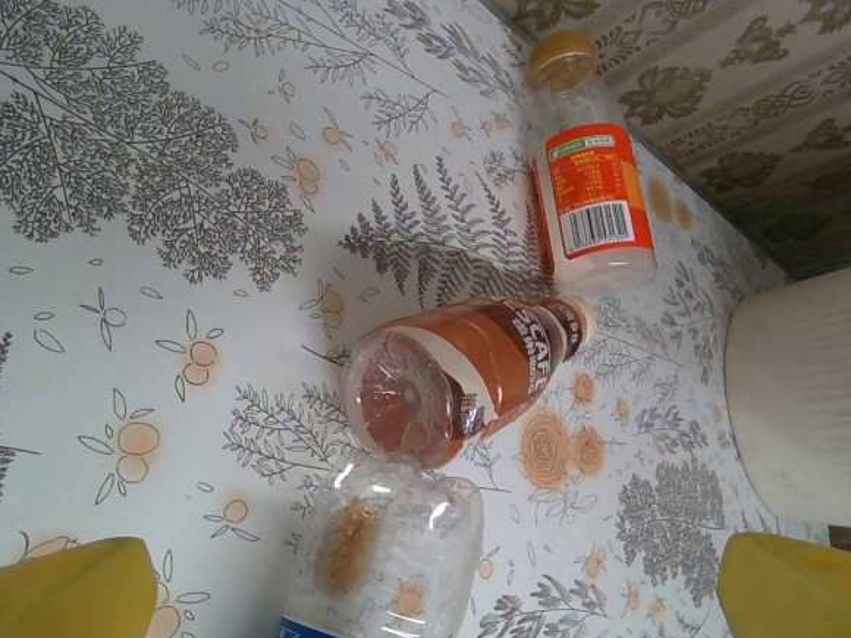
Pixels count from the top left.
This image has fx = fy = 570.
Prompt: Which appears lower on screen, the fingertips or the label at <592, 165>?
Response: The fingertips.

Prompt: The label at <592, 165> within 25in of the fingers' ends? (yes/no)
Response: Yes.

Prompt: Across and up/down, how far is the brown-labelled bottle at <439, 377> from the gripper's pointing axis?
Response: Right: 0.1in / down: 0.9in.

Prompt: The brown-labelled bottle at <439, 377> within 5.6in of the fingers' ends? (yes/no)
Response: Yes.

